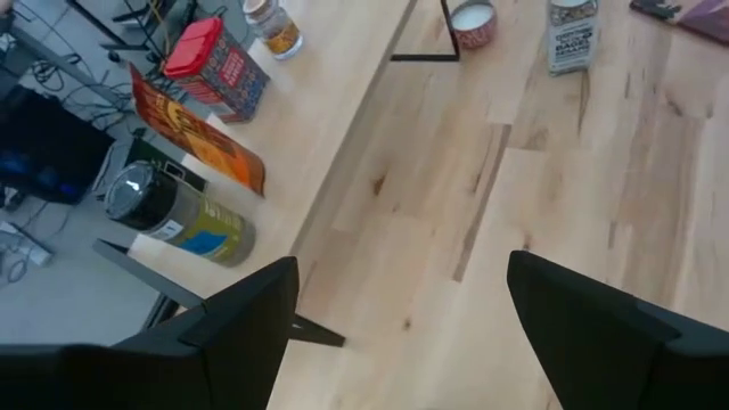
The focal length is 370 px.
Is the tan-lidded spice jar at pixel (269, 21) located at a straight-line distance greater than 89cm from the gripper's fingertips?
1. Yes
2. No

2. No

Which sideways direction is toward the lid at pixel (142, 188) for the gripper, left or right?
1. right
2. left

2. left

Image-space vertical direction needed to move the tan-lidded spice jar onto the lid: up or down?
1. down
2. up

1. down

